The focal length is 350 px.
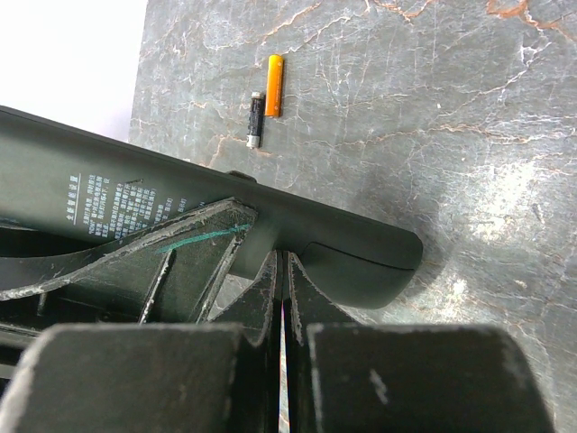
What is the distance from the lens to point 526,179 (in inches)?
5.58

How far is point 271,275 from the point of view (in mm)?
115

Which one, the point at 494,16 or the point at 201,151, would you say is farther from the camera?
the point at 201,151

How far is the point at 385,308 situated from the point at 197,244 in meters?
0.115

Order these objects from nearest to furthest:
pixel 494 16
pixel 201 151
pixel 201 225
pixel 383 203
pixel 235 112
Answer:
1. pixel 201 225
2. pixel 494 16
3. pixel 383 203
4. pixel 235 112
5. pixel 201 151

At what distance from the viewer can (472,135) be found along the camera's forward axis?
0.515 feet

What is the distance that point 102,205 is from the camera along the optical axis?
124mm

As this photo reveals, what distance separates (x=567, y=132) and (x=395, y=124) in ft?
0.249

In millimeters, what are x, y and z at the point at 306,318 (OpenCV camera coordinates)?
(4, 23, 81)

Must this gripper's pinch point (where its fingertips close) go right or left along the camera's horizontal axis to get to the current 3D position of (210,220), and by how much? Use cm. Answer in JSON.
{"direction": "left", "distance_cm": 2.6}

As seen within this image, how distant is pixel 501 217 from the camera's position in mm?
149

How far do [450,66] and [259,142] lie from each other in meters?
0.151

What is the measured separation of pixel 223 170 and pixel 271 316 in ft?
0.832

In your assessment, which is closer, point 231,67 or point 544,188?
point 544,188

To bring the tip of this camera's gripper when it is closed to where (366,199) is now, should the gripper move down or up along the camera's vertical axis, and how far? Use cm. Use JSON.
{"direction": "up", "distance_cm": 2.8}

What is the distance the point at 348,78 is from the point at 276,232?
0.391 ft

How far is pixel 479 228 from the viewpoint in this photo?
0.156 m

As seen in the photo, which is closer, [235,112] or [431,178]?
[431,178]

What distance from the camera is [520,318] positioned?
0.472ft

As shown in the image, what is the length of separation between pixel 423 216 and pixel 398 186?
0.071ft

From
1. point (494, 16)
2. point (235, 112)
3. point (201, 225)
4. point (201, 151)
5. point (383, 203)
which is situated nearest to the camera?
point (201, 225)

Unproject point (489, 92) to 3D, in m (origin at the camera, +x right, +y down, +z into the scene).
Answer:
(0.088, -0.054, 0.151)

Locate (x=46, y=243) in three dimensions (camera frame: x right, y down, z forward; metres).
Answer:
(-0.095, 0.010, 0.137)

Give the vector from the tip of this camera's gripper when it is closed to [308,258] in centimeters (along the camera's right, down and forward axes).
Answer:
(1.2, -0.1, 0.1)

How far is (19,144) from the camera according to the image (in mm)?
116

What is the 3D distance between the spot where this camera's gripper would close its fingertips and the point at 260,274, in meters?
0.033

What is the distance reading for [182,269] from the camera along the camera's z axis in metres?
0.130
